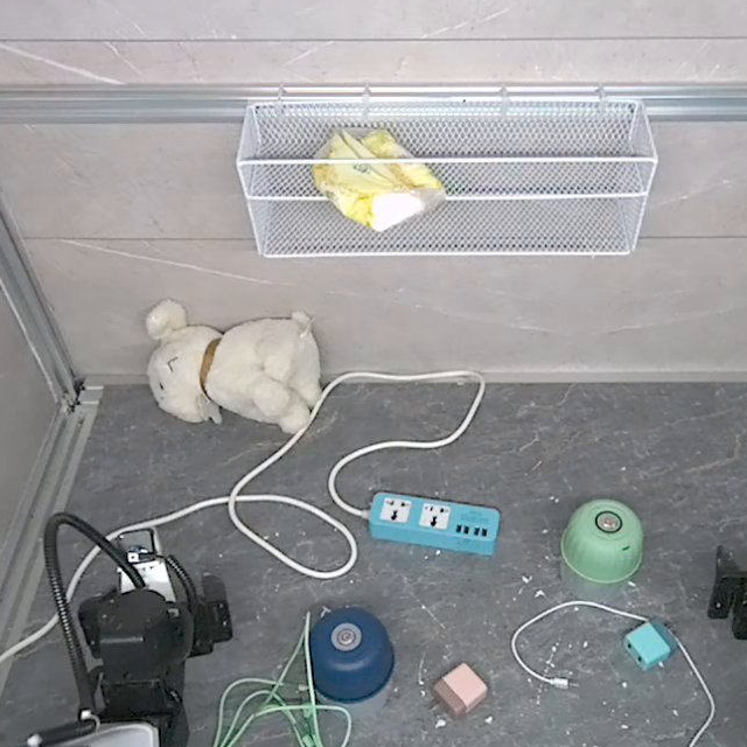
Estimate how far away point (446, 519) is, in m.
1.045
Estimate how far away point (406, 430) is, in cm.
118.2
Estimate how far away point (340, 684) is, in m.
0.866
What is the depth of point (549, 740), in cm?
89.7
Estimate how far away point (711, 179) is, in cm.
102.6
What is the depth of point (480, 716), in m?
0.916
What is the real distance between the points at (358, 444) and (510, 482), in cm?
21.5
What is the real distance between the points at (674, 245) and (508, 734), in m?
0.647
